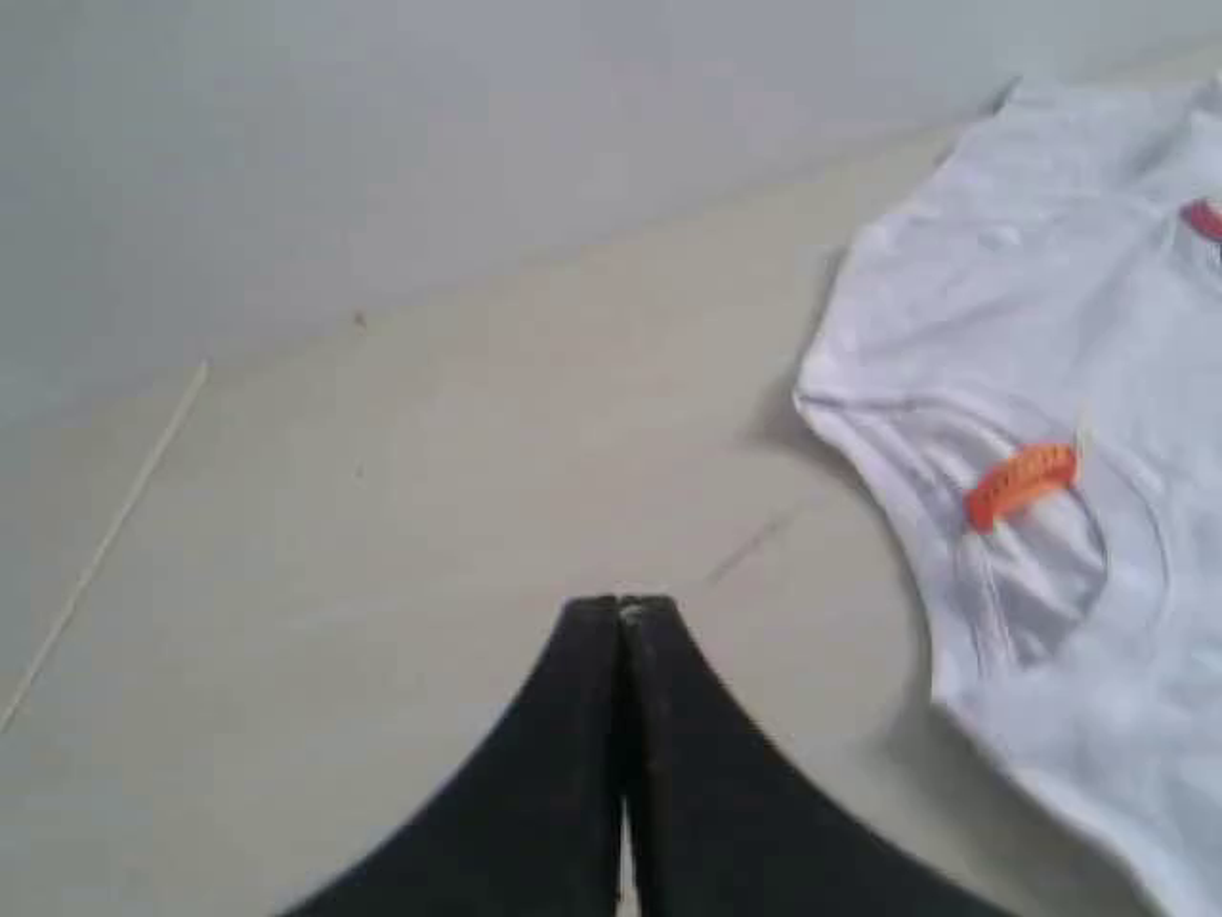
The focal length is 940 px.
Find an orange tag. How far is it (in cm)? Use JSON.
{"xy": [1041, 469], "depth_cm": 35.8}
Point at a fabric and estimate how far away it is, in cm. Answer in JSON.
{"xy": [1033, 300], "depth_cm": 46.6}
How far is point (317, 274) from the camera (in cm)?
68.9
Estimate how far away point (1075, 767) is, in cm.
27.4
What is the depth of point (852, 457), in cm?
40.9
